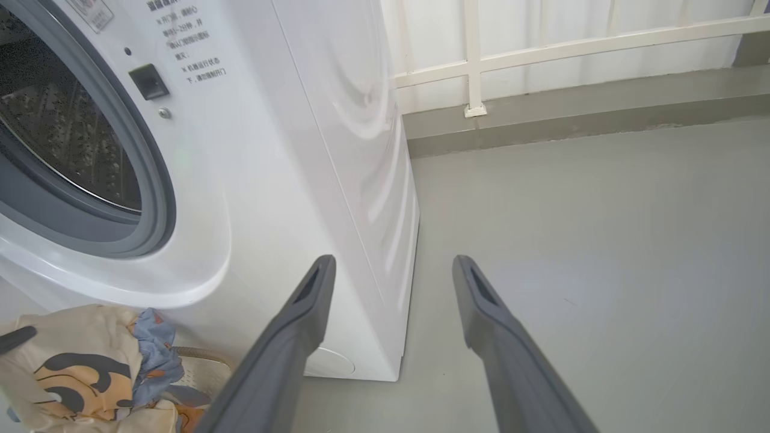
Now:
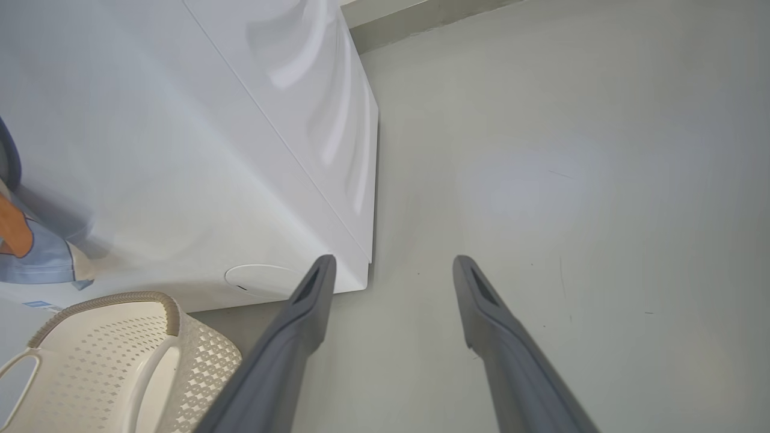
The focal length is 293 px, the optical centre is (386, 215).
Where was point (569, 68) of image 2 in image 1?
[586, 209]
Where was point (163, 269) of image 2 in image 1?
[236, 333]
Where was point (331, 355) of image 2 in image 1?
out of view
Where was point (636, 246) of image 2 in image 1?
[637, 384]
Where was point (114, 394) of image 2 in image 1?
out of view
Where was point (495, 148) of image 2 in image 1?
[520, 269]
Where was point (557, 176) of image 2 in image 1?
[572, 306]
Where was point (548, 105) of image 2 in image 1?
[567, 239]
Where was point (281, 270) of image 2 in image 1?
[333, 352]
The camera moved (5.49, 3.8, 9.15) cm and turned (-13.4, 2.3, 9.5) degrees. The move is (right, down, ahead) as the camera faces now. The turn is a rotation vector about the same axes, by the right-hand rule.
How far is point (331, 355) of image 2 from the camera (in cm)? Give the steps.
Match in image 1: out of view, so can't triangulate
Depth ≈ 36.4 cm
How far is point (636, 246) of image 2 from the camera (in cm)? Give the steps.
Match in image 1: (637, 384)
Lens distortion: too large to triangulate
Depth ≈ 31.4 cm
